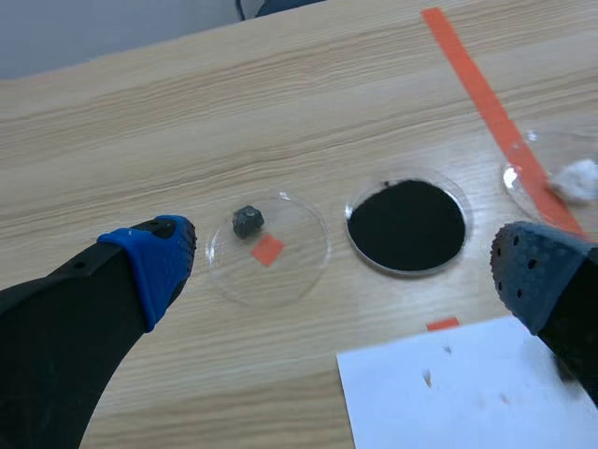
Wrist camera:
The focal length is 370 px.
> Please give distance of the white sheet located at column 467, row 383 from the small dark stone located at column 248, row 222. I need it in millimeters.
approximately 182mm
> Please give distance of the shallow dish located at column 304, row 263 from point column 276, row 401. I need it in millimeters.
approximately 95mm
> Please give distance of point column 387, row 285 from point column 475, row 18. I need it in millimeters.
approximately 311mm
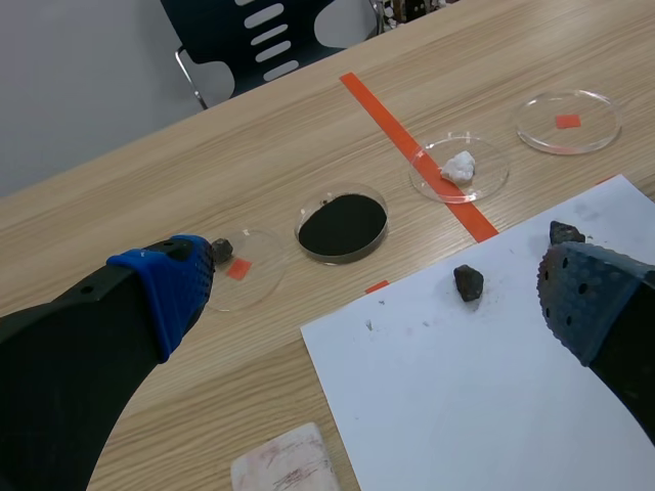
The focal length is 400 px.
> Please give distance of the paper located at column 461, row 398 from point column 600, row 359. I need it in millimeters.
approximately 195mm
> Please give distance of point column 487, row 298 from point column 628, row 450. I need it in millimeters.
approximately 120mm
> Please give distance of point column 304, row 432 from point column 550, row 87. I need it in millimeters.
approximately 420mm
